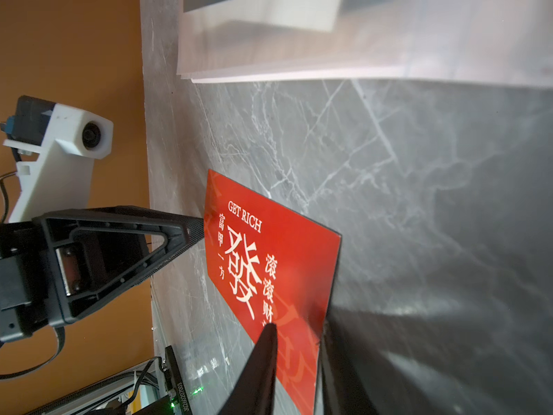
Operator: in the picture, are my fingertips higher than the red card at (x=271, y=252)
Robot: no
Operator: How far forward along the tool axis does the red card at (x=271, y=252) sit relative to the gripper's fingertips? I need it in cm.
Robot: 3.9
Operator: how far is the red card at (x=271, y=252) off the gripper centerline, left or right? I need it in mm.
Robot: 15 left
